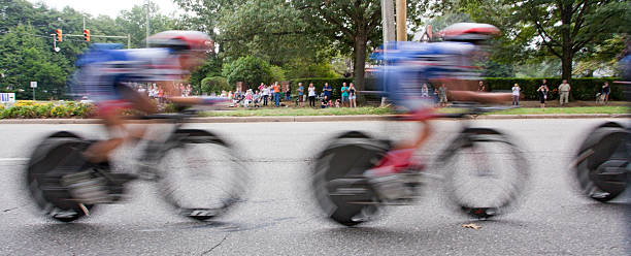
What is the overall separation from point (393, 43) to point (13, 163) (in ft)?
19.0

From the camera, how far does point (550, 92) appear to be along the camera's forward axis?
85.9 ft

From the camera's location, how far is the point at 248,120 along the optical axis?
1391cm

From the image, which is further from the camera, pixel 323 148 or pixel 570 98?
pixel 570 98

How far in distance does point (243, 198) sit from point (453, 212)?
191 cm

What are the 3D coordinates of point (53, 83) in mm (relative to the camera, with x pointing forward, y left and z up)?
(55406, 36072, 6166)

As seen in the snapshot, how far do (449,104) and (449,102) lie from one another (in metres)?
0.12

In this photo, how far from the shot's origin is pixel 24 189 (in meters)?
3.25

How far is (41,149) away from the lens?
3197 millimetres

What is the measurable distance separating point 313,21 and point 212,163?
20291mm

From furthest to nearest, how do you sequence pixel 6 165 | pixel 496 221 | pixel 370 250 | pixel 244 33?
pixel 244 33 → pixel 6 165 → pixel 496 221 → pixel 370 250

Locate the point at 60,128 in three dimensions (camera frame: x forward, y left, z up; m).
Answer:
(11.87, 7.51, -0.02)

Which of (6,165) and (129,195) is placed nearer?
(129,195)

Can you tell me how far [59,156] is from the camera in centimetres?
317

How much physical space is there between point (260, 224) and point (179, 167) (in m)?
0.81

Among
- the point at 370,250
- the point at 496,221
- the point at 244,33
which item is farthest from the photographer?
the point at 244,33

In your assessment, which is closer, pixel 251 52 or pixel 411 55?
pixel 411 55

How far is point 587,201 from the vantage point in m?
3.79

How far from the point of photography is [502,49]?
24594 millimetres

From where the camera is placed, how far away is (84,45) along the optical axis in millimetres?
63062

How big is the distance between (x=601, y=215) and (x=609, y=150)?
571mm

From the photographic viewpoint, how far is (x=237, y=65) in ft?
107

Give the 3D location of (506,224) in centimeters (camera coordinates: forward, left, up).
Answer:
(329, -156, -79)
